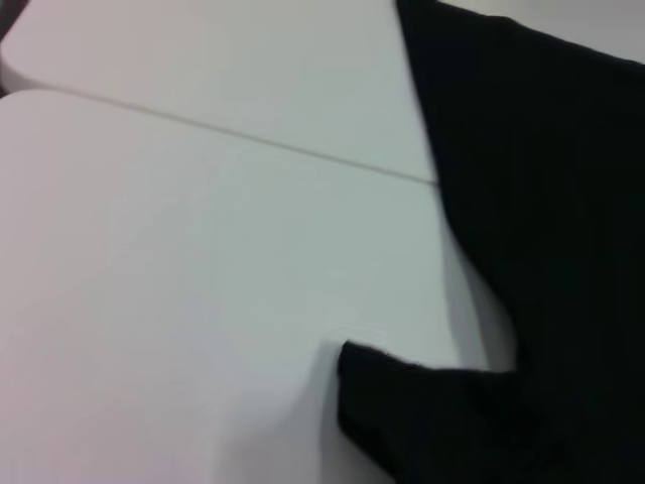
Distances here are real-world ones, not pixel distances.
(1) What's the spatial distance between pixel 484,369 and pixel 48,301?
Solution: About 19.8 cm.
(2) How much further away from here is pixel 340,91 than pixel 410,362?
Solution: About 14.7 cm.
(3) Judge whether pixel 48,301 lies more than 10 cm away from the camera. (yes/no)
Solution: Yes.
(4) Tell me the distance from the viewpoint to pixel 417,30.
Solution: About 52.4 cm.
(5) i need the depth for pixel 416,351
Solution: About 28.7 cm.
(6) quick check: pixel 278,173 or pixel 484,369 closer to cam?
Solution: Pixel 484,369.
